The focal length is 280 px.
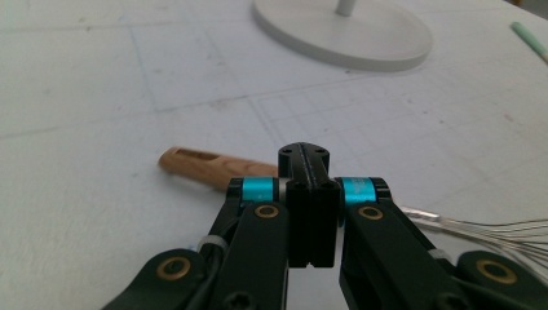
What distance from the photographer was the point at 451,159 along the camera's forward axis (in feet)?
0.66

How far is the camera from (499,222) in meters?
0.17

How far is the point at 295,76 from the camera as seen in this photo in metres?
0.24

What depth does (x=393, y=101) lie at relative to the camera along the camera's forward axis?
23.9cm

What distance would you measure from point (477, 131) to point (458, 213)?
3.93 inches

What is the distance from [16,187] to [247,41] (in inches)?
8.23

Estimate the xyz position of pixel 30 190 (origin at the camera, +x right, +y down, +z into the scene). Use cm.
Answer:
(-12.0, 1.7, 13.7)

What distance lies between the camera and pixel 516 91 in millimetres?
287

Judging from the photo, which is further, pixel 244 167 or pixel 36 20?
pixel 36 20

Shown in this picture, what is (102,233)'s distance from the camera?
129 mm

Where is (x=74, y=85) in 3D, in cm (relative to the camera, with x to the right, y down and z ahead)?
(-13.8, -4.8, 19.2)

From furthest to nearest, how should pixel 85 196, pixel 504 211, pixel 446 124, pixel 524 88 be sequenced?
pixel 524 88 → pixel 446 124 → pixel 504 211 → pixel 85 196

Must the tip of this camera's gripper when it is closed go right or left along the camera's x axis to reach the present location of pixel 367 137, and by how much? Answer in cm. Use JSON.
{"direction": "right", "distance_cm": 5.8}

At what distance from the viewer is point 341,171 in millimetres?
176

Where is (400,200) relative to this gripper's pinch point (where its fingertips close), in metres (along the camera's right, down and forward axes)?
(0.066, 0.020, 0.054)

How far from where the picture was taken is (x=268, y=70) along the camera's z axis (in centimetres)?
24.2

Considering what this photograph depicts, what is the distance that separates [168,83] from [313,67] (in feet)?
0.41

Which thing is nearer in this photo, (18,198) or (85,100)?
(18,198)

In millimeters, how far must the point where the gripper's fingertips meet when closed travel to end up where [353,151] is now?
89

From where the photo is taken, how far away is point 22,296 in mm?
108

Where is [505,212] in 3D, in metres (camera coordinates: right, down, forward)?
(0.145, 0.036, 0.174)

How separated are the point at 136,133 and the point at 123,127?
1.0cm

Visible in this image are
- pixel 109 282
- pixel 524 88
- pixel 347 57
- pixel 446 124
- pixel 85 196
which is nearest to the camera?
pixel 109 282

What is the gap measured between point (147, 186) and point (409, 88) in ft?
0.77

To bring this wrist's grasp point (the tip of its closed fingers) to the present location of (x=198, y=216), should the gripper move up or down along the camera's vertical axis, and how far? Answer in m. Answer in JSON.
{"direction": "down", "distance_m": 0.023}

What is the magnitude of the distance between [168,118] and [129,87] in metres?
0.04

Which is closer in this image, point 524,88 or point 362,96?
point 362,96
